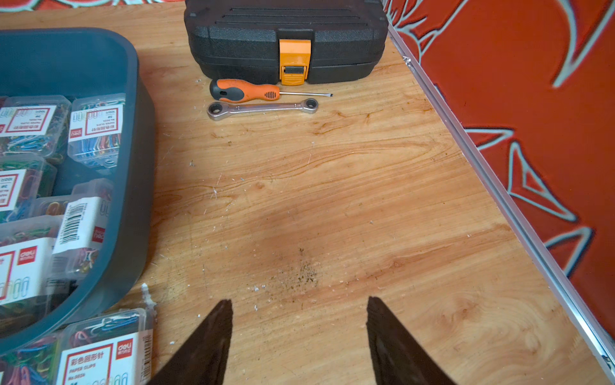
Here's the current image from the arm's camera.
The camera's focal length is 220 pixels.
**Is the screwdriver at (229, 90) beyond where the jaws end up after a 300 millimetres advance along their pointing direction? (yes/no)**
No.

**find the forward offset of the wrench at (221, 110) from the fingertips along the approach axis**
21.6 centimetres.

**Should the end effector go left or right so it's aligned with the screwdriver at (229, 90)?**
Left.

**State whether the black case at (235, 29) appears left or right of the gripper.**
Left.

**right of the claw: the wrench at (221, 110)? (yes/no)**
No.

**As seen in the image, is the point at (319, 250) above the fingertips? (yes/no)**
Yes.

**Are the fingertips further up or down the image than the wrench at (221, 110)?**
Down.

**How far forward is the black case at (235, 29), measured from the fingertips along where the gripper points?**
21.8 centimetres.

